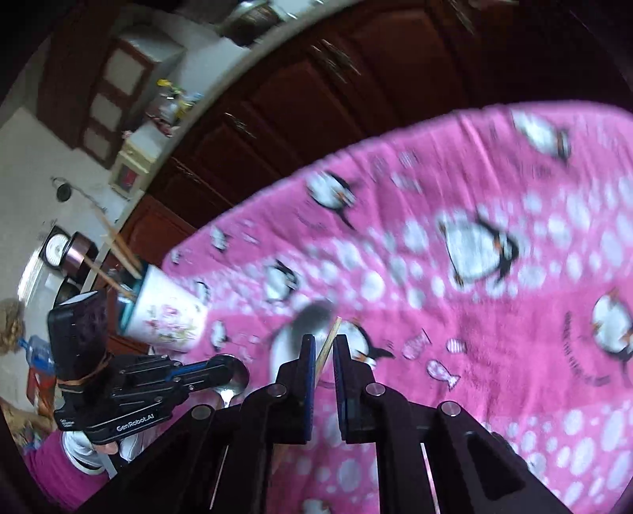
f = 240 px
how far away is the spot at pixel 197,377 from the camera in this shot
(in inches)
Answer:
6.9 in.
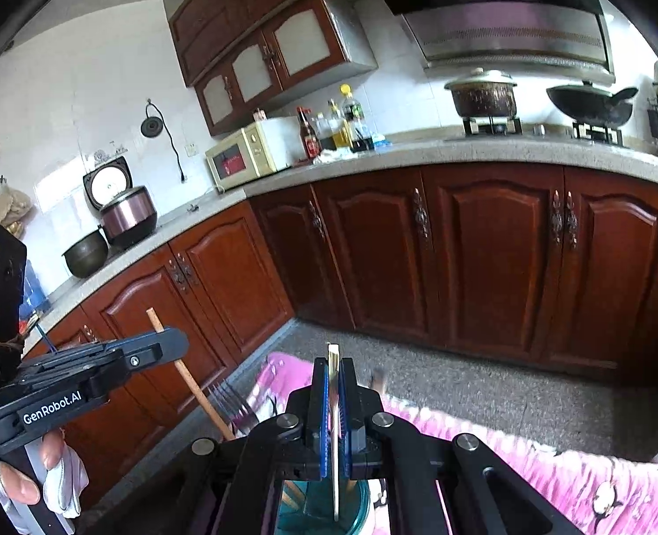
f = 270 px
how far away is the spot at pixel 461,294 from the camera in this shot
(in inches)
Answer:
32.1 in.
